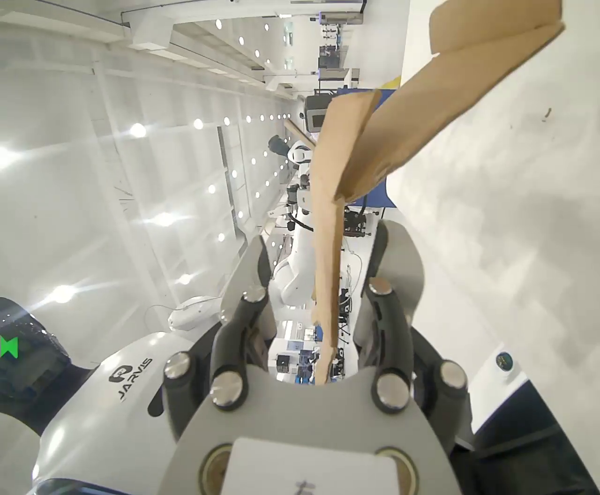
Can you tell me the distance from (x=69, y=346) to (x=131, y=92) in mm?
4343

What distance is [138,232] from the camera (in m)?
4.021

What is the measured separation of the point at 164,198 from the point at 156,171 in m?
0.549

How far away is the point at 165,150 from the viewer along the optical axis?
4.472 meters

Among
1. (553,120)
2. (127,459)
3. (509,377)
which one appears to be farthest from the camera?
(509,377)

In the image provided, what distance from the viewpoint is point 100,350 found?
3343 mm

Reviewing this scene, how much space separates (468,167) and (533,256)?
147mm

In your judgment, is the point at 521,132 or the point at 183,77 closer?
the point at 521,132

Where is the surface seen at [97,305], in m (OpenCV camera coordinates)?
(-3.389, 1.070, 3.367)

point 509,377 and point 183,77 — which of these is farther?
point 183,77

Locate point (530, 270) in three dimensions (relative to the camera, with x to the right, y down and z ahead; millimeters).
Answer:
(202, 28, 198)

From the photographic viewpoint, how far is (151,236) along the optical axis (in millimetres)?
4225

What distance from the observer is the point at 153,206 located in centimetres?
426.9

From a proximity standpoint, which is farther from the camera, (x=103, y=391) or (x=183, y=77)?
(x=183, y=77)

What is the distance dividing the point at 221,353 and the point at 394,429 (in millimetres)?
52

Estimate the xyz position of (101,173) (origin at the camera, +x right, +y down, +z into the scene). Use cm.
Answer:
(-338.5, -108.4, 343.9)

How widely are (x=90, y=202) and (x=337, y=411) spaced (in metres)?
4.772

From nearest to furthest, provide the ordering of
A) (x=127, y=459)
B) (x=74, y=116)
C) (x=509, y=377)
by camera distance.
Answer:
1. (x=127, y=459)
2. (x=509, y=377)
3. (x=74, y=116)

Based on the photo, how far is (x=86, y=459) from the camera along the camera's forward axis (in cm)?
24.7

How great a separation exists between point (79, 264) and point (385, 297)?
15.391ft

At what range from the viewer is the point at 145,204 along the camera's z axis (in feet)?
13.500

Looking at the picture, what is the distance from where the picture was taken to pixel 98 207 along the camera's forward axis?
11.164ft

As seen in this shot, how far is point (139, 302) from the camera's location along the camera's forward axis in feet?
13.146
